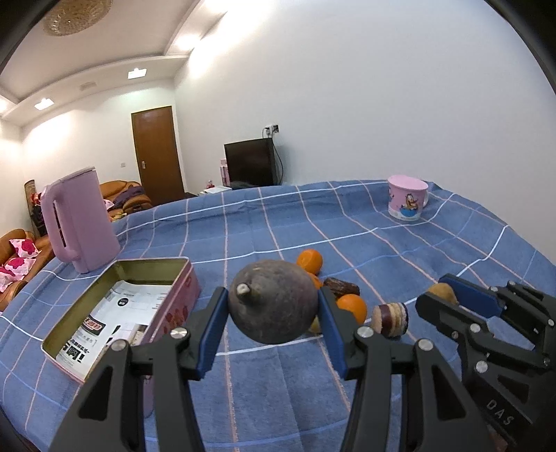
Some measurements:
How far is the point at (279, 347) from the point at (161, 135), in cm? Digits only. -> 453.8
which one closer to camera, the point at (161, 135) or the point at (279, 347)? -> point at (279, 347)
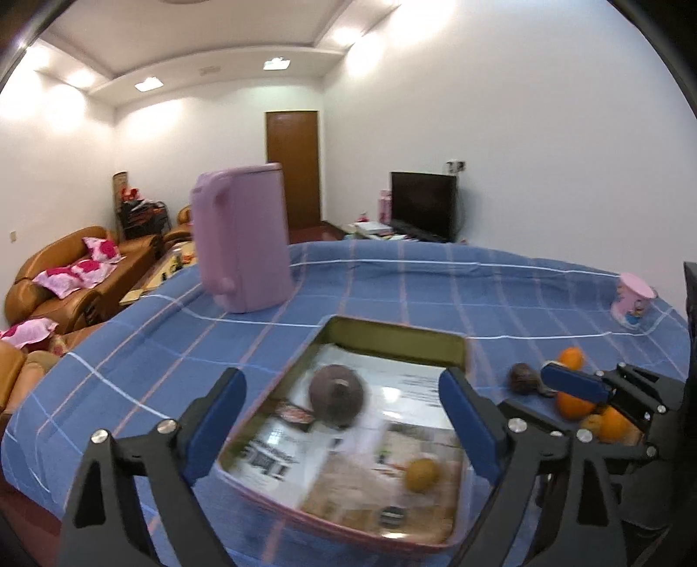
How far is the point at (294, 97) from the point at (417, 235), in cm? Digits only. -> 340.7
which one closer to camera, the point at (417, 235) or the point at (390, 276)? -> point at (390, 276)
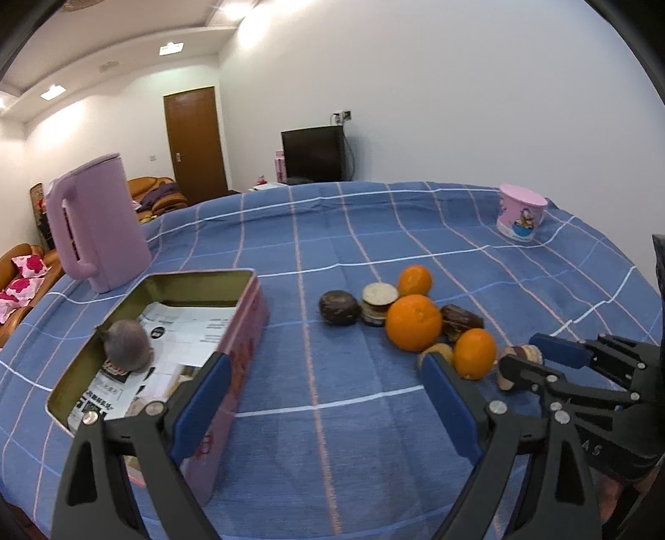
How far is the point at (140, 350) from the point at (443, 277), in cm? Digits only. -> 32.5
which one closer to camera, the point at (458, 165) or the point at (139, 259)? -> point at (139, 259)
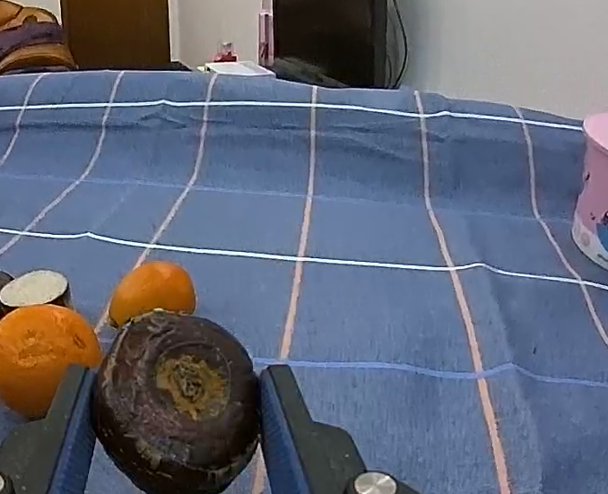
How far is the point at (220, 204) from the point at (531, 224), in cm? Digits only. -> 22.7
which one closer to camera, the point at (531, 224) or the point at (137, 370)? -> point at (137, 370)
